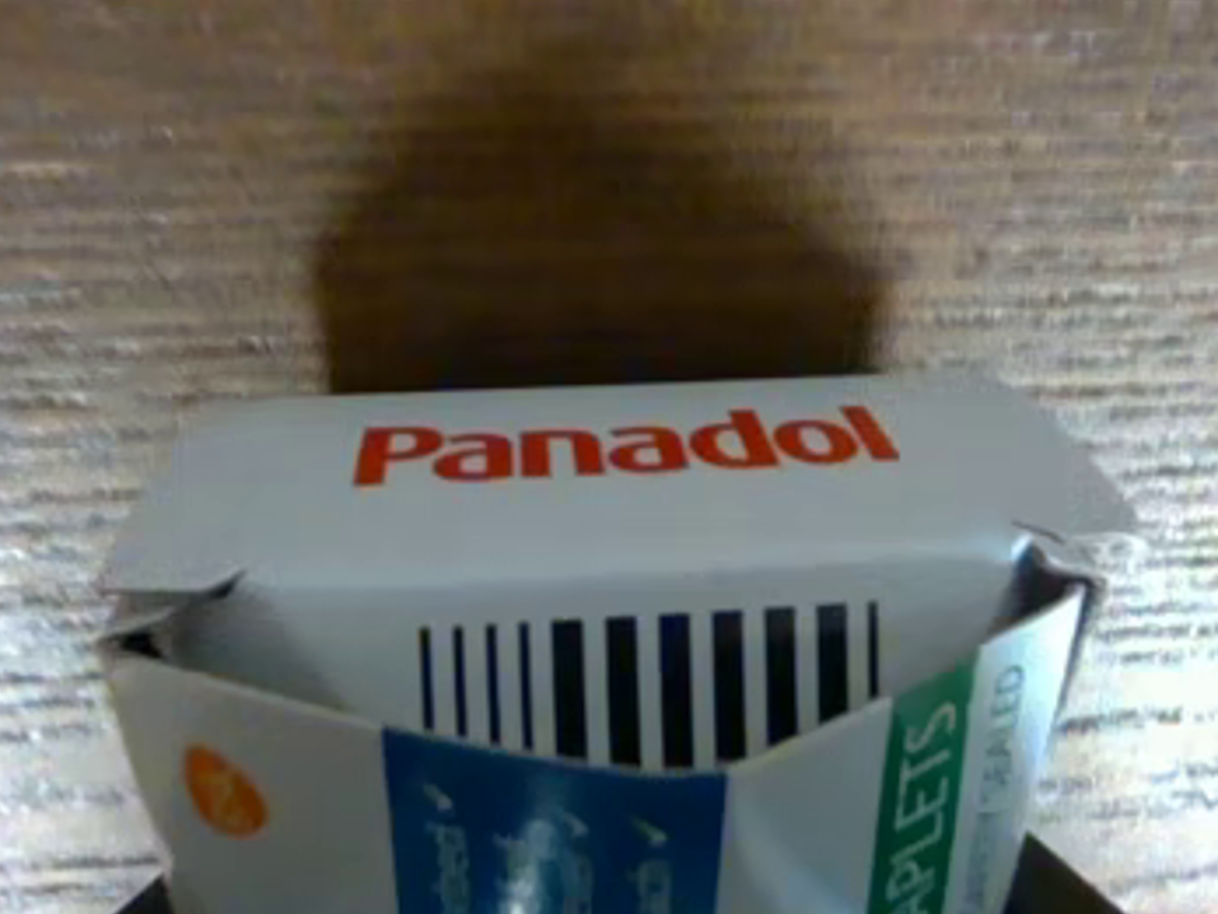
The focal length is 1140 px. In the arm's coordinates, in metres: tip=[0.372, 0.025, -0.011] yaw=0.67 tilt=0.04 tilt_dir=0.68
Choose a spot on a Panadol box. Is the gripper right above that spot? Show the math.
Panadol box: pixel (593, 656)
Spot straight below the gripper: (610, 780)
Error right in the image ≈ -0.003 m
Error up in the image ≈ 0.037 m
Image right, in the arm's axes = (cos(yaw), sin(yaw)) = (cos(0.67), sin(0.67)) = (0.784, 0.621)
Image up, in the arm's axes = (-sin(yaw), cos(yaw)) = (-0.621, 0.784)
Move = error right · image right + error up · image up = -0.003 · (0.784, 0.621) + 0.037 · (-0.621, 0.784) = (-0.025, 0.027) m
Goal = tip + move = (0.372, 0.025) + (-0.025, 0.027) = (0.347, 0.052) m
Distance to move = √((-0.025)² + 0.027²) = 0.037 m
Lined up (within 0.02 m)? 0.037 ≥ 0.02, so no
